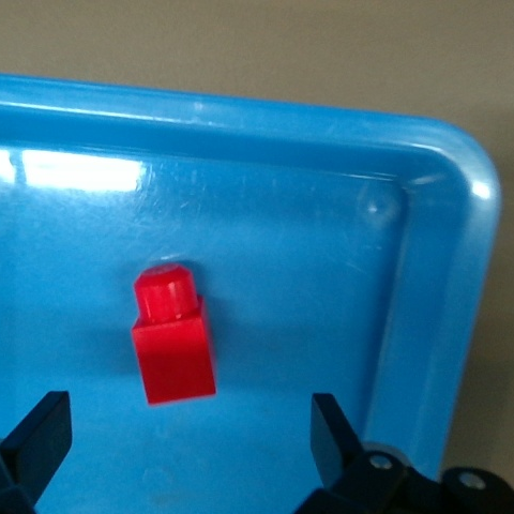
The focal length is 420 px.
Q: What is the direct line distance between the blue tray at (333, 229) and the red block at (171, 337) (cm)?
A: 9.1cm
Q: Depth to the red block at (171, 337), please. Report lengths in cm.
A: 17.9cm
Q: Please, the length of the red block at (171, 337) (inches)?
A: 2.4in
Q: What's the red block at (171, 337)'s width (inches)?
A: 1.3in
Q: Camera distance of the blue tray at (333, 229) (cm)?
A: 19.8cm
